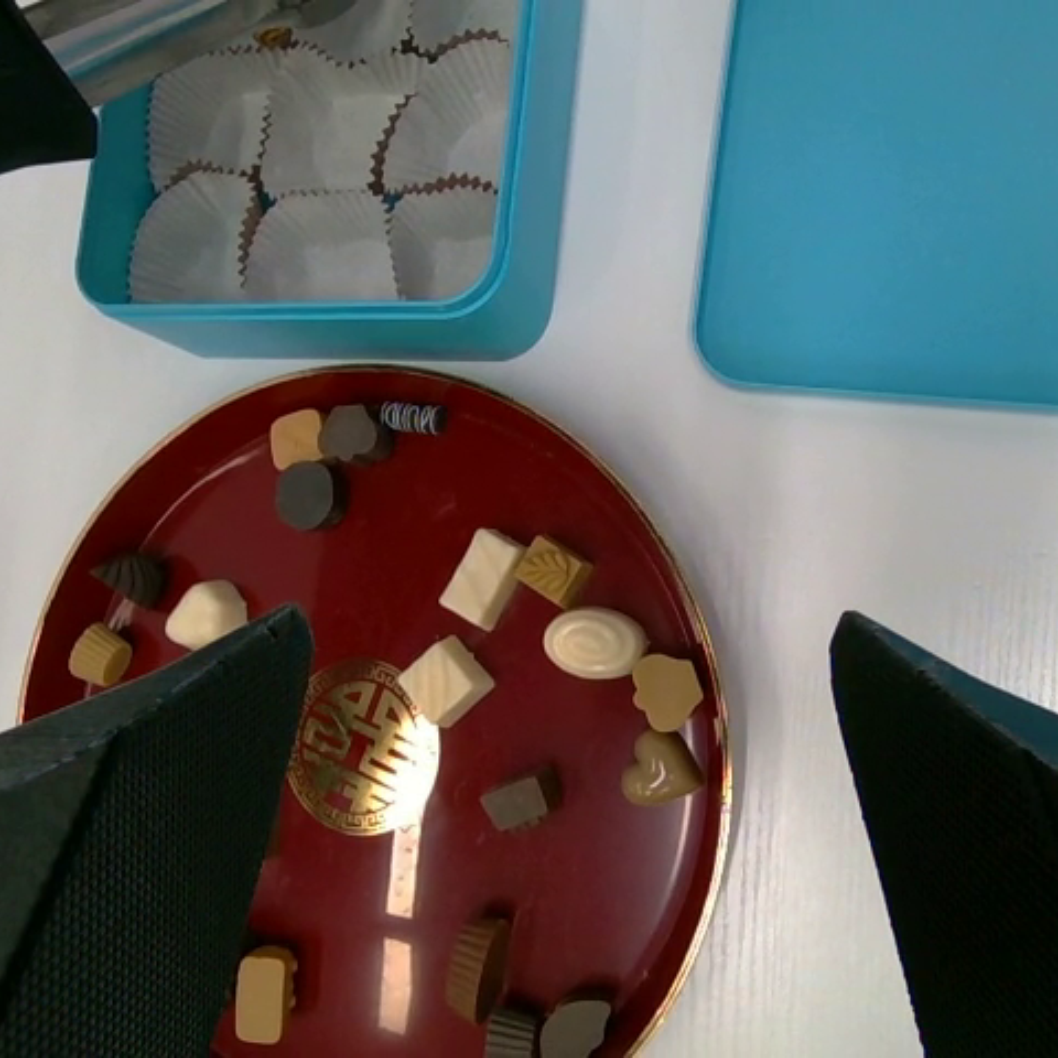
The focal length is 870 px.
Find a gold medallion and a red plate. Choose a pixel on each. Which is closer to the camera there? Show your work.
Gold medallion: at (362, 772), depth ≈ 34.5 cm
Red plate: at (607, 891), depth ≈ 31.3 cm
Depths: 31.3 < 34.5
Closer to the camera: red plate
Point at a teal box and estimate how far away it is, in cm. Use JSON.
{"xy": [494, 320], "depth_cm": 31.8}
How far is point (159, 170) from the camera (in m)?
0.376
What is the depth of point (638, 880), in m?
0.310
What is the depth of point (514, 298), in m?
0.317
